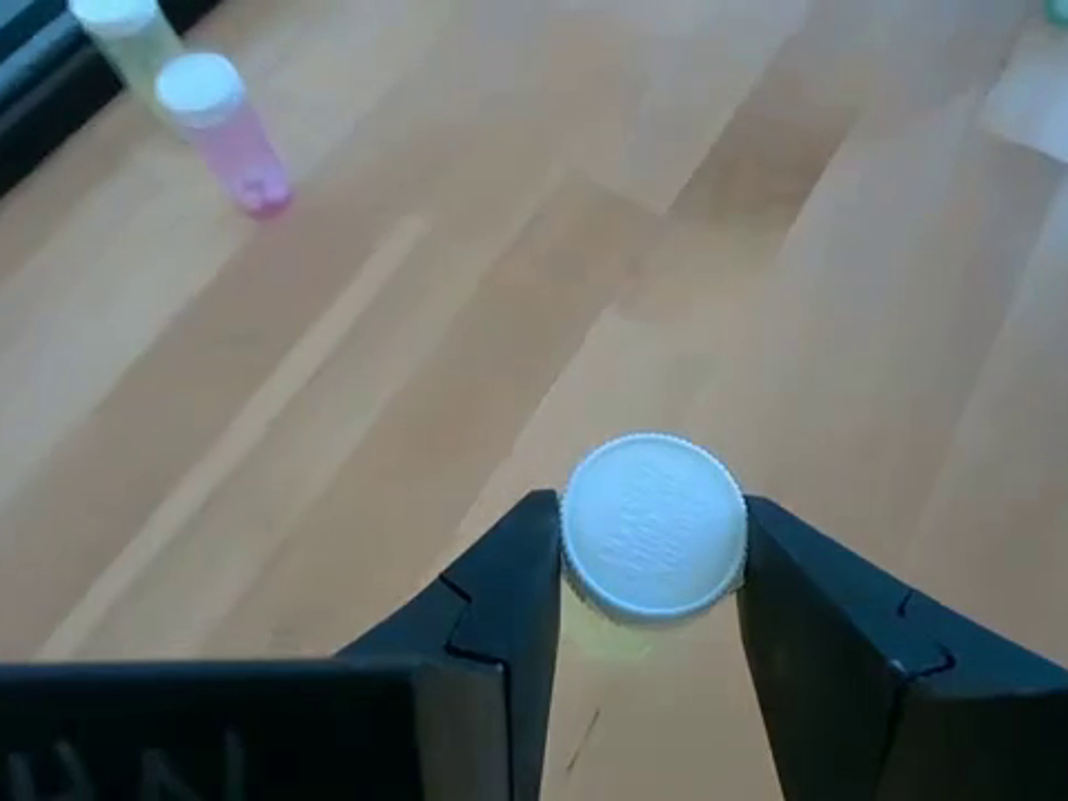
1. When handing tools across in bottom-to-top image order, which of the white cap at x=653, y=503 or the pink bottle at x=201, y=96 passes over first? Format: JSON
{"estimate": "the white cap"}
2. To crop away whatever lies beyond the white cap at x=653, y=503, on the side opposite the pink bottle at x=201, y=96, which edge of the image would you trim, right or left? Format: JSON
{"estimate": "right"}
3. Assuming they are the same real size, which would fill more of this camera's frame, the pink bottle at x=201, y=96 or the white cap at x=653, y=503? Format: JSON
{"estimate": "the white cap"}
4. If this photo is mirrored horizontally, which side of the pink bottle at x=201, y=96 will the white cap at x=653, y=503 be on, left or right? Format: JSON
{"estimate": "left"}
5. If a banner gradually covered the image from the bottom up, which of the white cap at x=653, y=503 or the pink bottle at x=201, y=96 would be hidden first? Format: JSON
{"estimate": "the white cap"}
